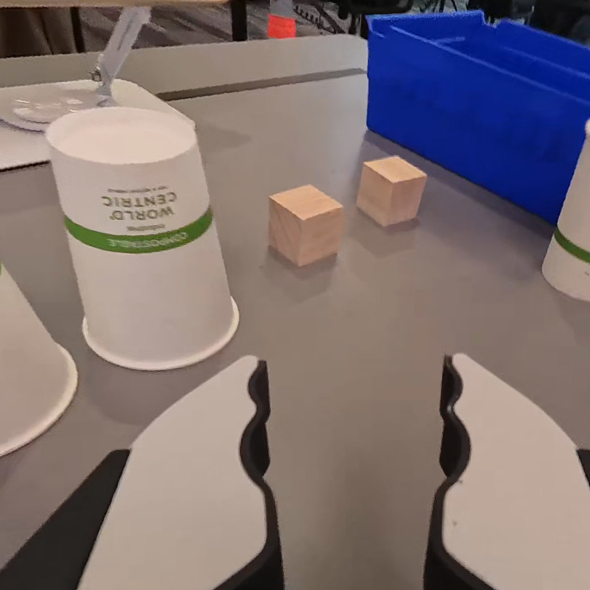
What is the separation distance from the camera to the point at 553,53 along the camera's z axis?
58.4 centimetres

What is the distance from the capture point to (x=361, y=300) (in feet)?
1.098

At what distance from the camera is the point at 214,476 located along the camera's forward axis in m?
0.083

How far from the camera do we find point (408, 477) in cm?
22.0

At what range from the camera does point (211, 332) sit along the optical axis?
0.283 metres

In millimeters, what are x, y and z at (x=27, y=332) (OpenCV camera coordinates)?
(-119, 20, 233)

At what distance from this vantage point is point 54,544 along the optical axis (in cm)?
7.2

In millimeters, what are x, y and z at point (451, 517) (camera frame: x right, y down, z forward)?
(25, 36, 68)

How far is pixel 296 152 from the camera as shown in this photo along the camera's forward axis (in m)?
0.527

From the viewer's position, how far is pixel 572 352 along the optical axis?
300mm

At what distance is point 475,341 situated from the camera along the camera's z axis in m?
0.305

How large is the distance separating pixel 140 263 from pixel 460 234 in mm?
282

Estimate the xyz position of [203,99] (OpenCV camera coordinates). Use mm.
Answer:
(-97, -214, 622)
